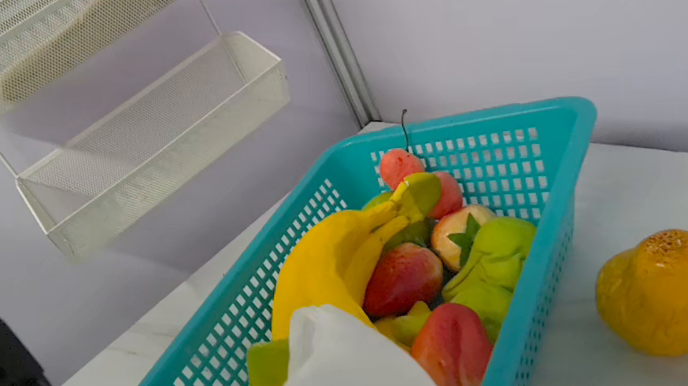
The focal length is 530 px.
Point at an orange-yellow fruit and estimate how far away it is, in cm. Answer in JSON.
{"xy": [656, 288], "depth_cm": 30.5}
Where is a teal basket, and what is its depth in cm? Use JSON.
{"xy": [514, 150], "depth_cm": 45.3}
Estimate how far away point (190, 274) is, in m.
0.790
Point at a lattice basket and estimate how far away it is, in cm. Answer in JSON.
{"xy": [26, 35], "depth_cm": 51.9}
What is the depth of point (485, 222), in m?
0.415
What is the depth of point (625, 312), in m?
0.326
